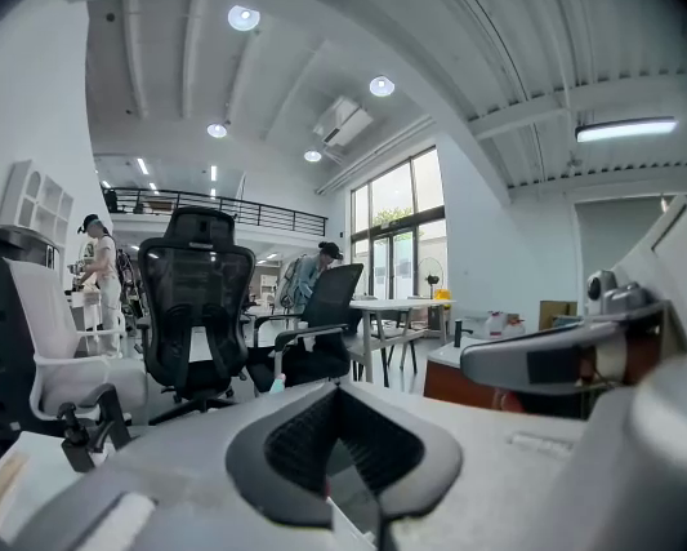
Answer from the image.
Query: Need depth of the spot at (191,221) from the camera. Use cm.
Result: The camera is 65.3 cm from the spot at (191,221).
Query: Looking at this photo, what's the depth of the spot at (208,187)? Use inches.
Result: The depth is 185.6 in.
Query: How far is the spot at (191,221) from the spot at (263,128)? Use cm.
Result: My estimate is 581.3 cm.
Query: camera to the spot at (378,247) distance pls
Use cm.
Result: It's roughly 513.7 cm from the lens.
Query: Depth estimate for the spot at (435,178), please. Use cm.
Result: Roughly 382.3 cm.
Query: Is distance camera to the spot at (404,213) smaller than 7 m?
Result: Yes.
